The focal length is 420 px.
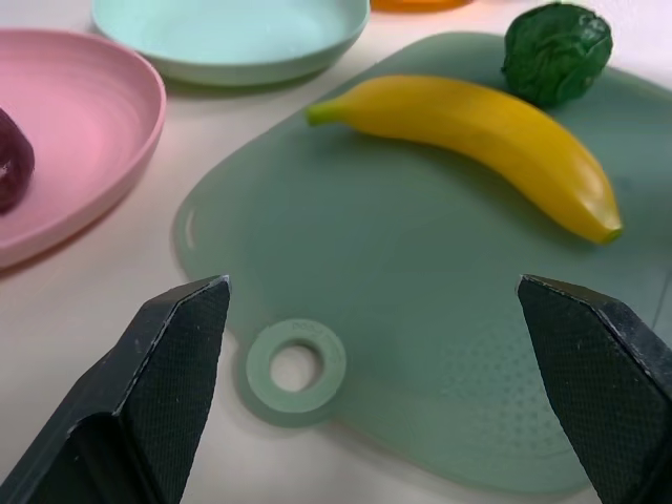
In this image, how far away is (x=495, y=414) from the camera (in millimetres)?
137

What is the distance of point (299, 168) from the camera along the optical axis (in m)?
0.215

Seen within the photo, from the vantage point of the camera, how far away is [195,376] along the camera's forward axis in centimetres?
7.9

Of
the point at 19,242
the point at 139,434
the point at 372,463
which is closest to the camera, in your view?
the point at 139,434

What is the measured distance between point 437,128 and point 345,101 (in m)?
0.050

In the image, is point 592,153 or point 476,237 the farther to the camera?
point 592,153

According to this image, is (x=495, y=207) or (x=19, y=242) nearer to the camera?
(x=19, y=242)

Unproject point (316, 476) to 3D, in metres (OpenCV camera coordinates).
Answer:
(-0.006, 0.069, 0.127)

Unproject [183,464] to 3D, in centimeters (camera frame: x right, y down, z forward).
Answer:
(-2.7, 3.7, 7.1)

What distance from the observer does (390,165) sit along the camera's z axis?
0.712ft

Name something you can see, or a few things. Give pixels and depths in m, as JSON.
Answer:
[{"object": "bumpy dark green vegetable", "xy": [558, 49], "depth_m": 0.226}]

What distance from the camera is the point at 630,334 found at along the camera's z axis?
0.066 metres

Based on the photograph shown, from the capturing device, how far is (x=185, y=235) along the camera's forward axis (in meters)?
0.186

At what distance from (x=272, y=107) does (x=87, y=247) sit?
0.134 meters

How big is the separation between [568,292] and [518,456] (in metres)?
0.076

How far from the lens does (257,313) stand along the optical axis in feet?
0.527

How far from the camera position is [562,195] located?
18.0 cm

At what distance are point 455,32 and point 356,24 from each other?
0.084 meters
